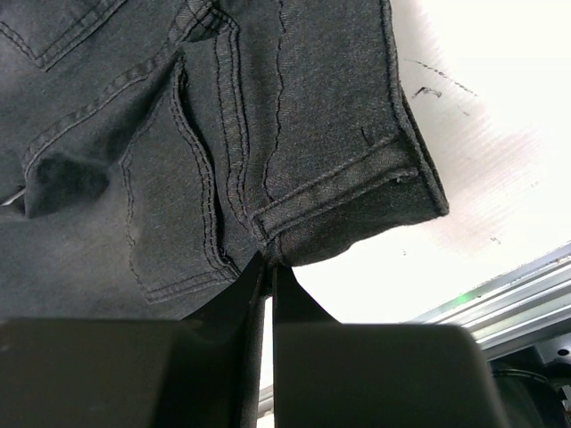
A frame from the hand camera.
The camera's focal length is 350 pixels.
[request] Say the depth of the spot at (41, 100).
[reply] 24.4 centimeters.
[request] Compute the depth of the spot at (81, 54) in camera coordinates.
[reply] 22.3 centimeters.
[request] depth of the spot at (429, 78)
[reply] 18.4 centimeters.
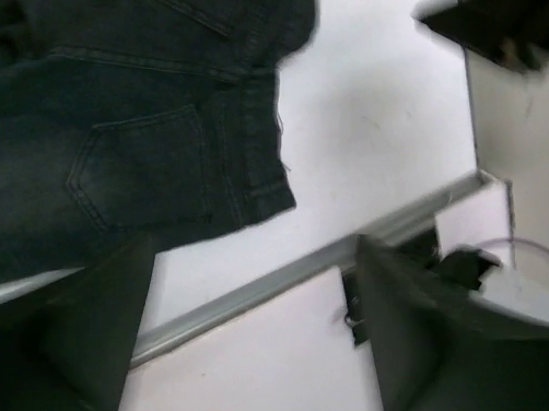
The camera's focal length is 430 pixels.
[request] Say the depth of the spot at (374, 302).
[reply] 12.4 centimeters.
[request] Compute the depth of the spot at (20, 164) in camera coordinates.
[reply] 34.6 centimeters.
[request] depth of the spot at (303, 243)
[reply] 54.2 centimeters.
